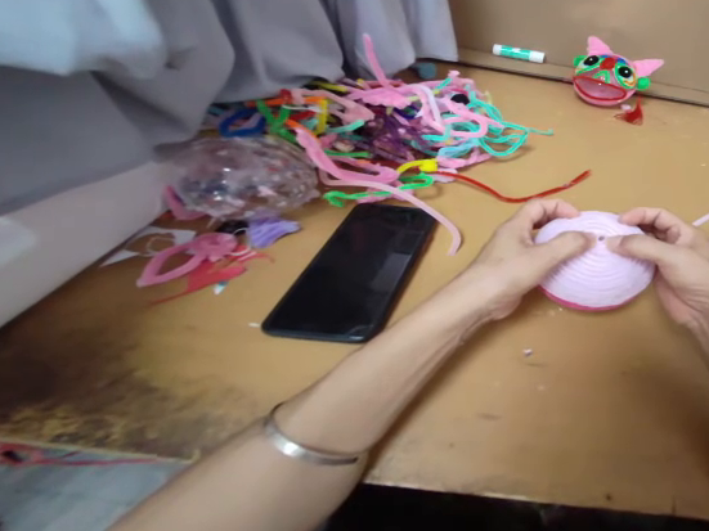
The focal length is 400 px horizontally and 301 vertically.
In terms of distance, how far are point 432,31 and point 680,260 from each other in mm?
536

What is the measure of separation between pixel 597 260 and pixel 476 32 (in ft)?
2.184

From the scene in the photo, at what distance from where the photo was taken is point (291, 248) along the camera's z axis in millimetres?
431

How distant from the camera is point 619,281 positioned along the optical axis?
25.5cm

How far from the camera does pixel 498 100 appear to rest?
1.955 ft

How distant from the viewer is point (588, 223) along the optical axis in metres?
0.268

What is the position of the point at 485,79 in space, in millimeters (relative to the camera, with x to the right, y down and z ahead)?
(182, -411, 626)

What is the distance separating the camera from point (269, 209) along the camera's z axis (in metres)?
0.415

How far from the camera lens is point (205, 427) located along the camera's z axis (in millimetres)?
353

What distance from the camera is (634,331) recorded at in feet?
0.990

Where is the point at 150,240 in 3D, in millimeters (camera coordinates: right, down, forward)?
(-152, -35, 469)

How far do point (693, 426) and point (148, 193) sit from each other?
0.504 metres

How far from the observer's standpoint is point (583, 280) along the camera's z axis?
0.864ft

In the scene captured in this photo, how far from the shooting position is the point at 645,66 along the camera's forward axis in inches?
17.32

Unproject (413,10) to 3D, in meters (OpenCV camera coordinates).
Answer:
(0.047, -0.434, 0.496)
